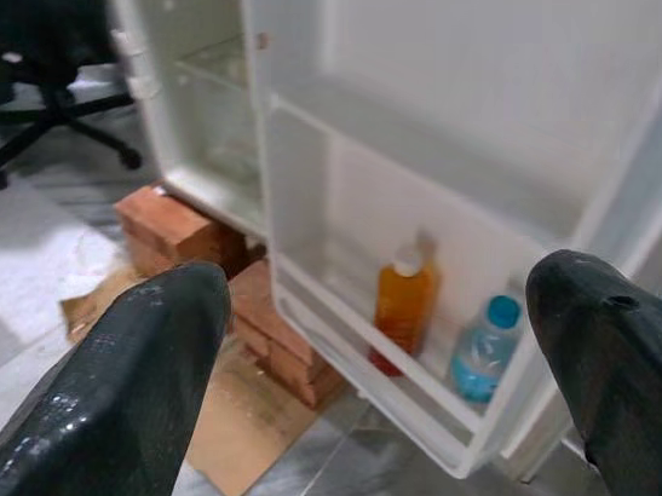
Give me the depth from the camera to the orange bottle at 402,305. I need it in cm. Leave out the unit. 54.4
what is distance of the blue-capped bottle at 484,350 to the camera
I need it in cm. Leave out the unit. 46.5
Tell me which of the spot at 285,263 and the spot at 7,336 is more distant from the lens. spot at 7,336
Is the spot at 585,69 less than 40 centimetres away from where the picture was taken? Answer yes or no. Yes
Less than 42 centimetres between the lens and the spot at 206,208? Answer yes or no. No
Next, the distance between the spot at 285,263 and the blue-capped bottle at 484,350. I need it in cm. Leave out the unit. 29.2
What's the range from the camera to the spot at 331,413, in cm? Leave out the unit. 90.8
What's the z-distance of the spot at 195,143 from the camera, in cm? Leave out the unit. 103.7
